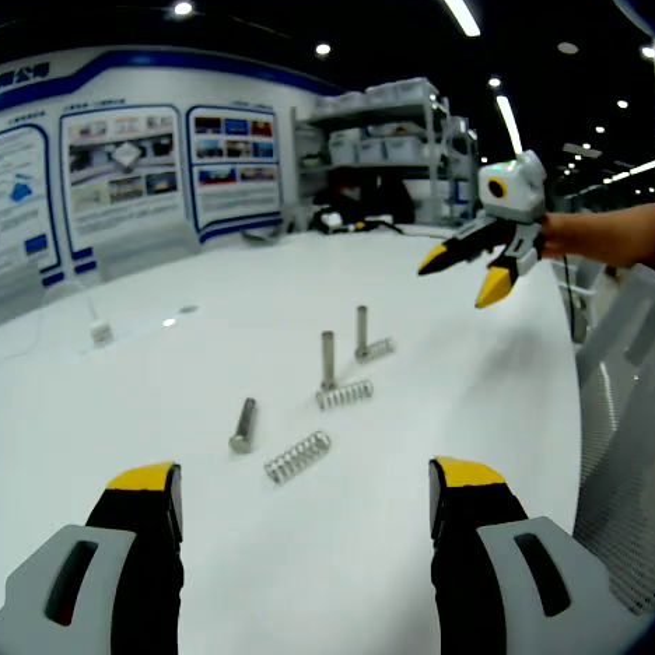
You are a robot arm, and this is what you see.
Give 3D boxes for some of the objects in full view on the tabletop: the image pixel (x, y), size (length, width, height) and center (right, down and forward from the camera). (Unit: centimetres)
metal pin: [241, 440], [3.9, 1.3, 1.9], [-6.3, 8.1, 22.0] cm

